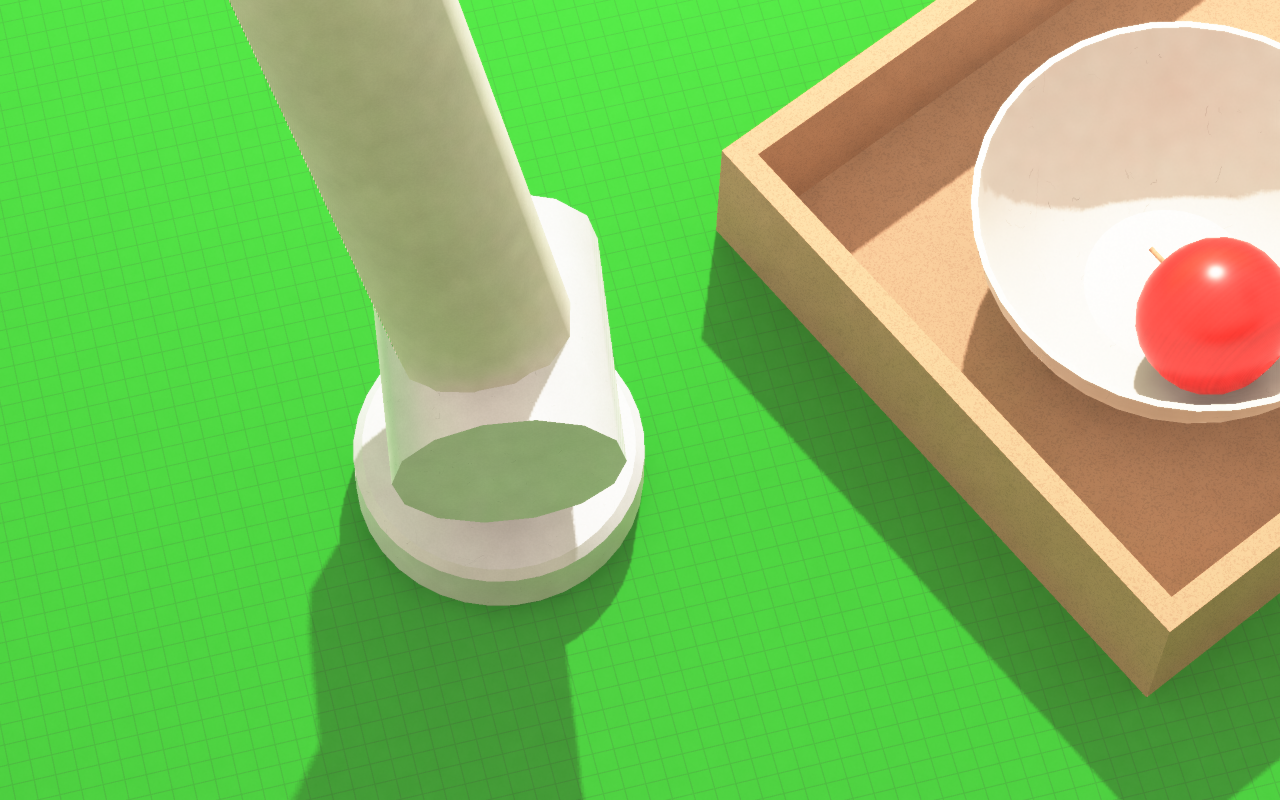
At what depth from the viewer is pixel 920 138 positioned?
188.5 centimetres

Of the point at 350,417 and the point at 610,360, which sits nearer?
the point at 610,360

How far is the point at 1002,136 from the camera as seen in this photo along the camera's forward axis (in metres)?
1.813

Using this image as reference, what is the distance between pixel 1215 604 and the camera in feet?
5.637

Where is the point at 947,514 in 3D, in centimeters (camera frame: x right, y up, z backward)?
(13.9, -5.2, -180.3)

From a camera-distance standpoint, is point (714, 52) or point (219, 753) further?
point (714, 52)

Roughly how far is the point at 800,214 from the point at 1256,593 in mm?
262

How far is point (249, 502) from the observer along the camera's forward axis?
1.800 m

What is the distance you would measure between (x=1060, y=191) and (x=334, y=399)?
13.78 inches

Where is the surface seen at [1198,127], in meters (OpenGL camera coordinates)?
(0.260, 0.127, -1.861)

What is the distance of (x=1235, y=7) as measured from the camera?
6.300 ft

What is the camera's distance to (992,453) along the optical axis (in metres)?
1.745

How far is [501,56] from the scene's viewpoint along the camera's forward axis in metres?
1.904

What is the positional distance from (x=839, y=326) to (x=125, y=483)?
1.084ft

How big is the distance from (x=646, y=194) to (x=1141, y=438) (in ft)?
0.848

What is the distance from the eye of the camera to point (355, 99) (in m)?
1.418
